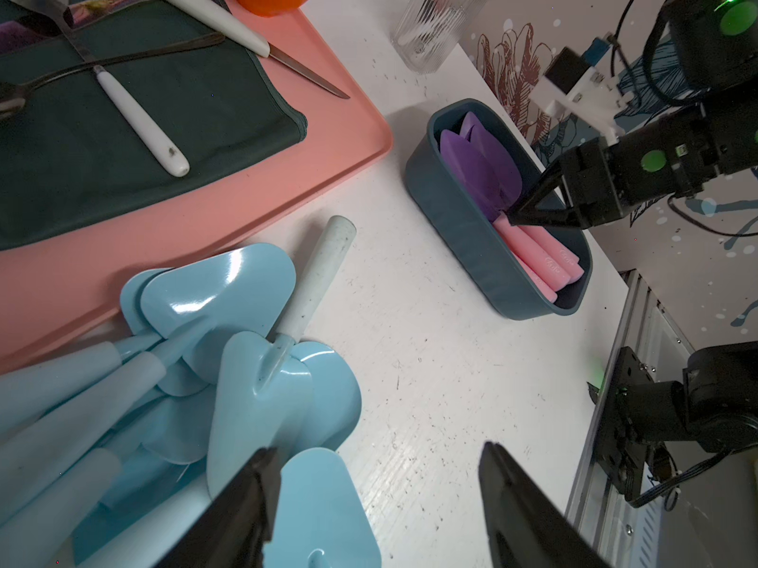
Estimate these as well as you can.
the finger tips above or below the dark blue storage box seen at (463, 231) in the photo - below
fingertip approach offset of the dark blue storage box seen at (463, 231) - 10.0 inches
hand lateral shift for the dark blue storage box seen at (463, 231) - 3.4 inches right
